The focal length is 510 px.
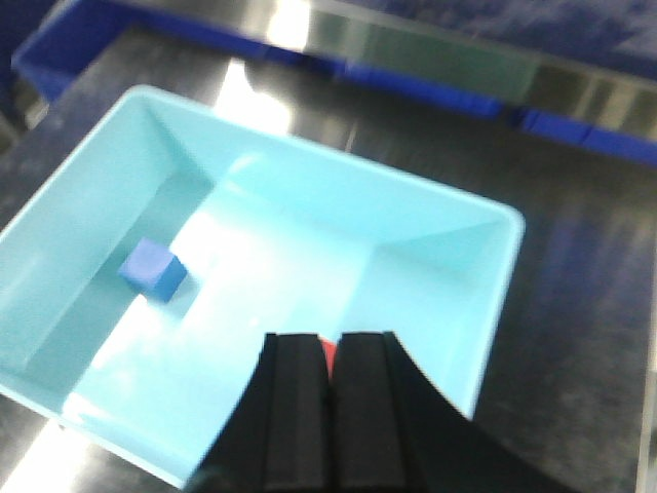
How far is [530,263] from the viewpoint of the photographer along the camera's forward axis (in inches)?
18.06

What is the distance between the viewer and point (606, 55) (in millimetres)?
464

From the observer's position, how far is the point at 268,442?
81mm

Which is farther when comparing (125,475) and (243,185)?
(243,185)

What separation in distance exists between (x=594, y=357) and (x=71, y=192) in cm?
43.0

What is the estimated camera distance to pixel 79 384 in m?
0.39

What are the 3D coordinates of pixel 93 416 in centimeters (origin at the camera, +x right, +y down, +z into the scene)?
(-17.1, 13.6, 37.2)

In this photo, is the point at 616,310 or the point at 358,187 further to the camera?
the point at 616,310

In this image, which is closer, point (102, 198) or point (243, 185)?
point (102, 198)

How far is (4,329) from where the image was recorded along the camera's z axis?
1.208 ft

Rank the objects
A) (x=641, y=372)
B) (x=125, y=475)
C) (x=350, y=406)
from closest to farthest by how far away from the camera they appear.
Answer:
(x=350, y=406) → (x=125, y=475) → (x=641, y=372)

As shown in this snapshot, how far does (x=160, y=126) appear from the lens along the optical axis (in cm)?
44.4

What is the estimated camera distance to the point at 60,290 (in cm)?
40.7

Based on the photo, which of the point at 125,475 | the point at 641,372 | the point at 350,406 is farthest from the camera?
the point at 641,372

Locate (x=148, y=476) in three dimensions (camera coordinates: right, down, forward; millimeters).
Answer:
(-126, 173, 359)

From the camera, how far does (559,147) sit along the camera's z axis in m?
0.54

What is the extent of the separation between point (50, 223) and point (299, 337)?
1.103ft

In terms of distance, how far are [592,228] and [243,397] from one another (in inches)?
18.50

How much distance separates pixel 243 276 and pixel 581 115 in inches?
13.20

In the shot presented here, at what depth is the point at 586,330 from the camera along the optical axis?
1.390ft

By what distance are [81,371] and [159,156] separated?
0.19 metres

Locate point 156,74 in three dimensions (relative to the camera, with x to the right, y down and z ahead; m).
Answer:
(-0.201, -0.181, 0.596)

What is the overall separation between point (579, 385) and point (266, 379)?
1.232 feet
